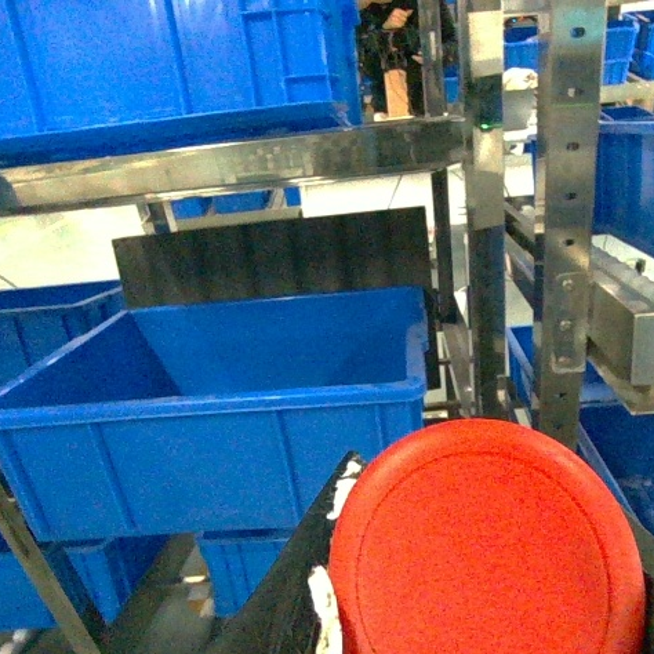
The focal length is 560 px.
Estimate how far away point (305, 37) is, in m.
0.49
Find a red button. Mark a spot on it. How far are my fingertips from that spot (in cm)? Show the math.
Where the fingertips would meet: pixel (452, 474), depth ≈ 10.0 cm
Red button: pixel (484, 552), depth ≈ 6.9 cm
Forward = object depth - fingertip depth = 6.9 - 10.0 = -3.1 cm
Right of the fingertips ≈ 0.1 cm
Down from the fingertips ≈ 0.3 cm
Straight-line distance = √(forward² + right² + down²) = √((-3.1)² + 0.1² + 0.3²) = 3.1 cm
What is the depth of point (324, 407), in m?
0.52
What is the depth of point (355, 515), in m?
0.07
